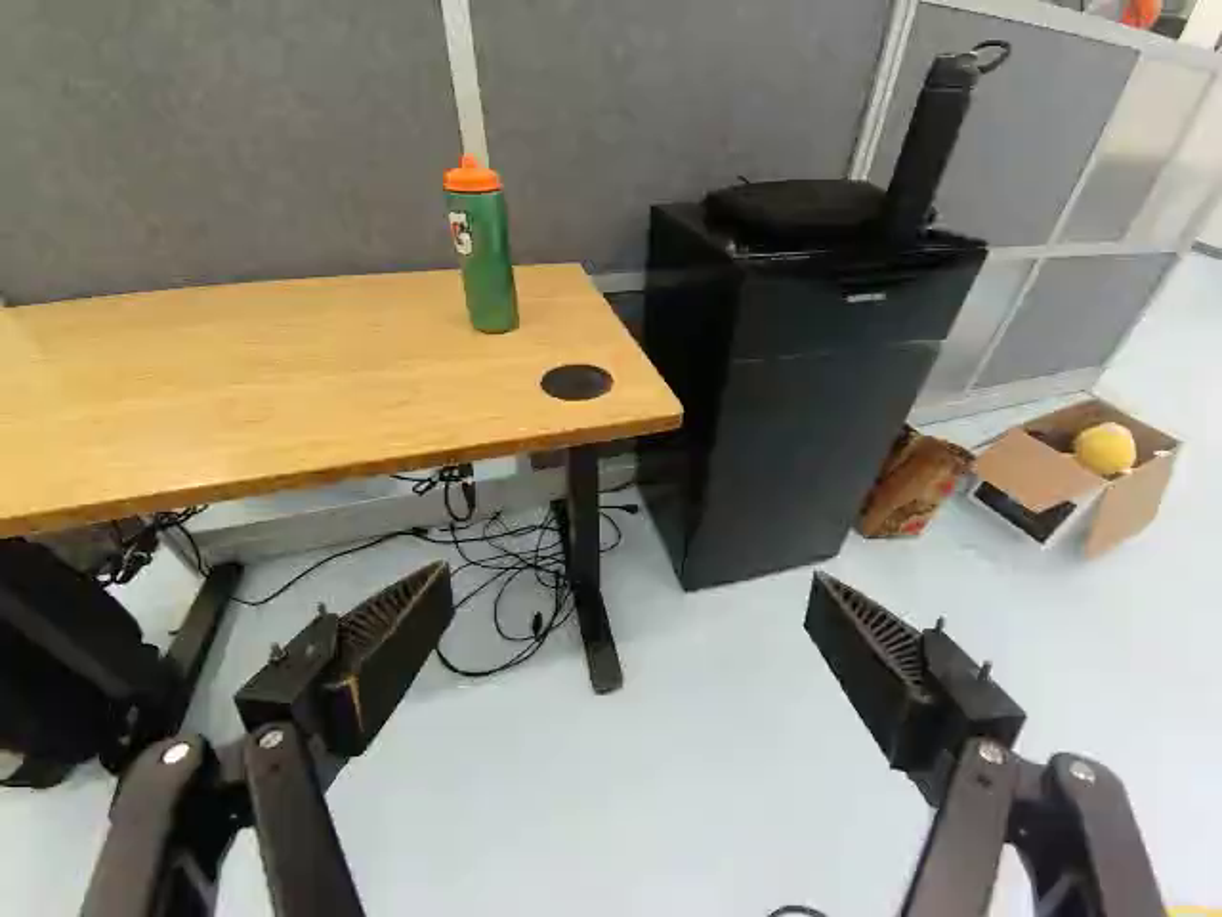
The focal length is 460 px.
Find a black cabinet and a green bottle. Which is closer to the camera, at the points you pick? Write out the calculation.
Black cabinet: at (764, 419), depth ≈ 86.7 cm
Green bottle: at (489, 262), depth ≈ 64.3 cm
Comparison: 64.3 < 86.7
Closer to the camera: green bottle
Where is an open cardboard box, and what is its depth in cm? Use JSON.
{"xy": [1129, 507], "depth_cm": 124.6}
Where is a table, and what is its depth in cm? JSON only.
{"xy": [230, 373], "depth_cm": 59.1}
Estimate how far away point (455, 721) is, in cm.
91.9
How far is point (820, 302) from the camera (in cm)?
74.9
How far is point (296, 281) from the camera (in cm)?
84.5
